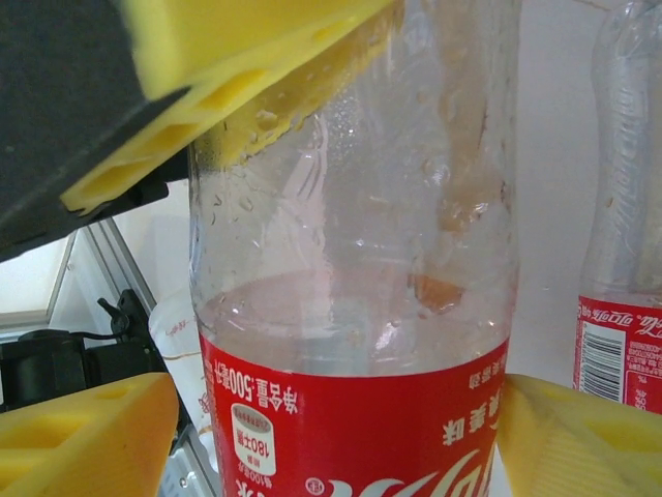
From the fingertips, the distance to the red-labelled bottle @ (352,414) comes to 0.028 m.
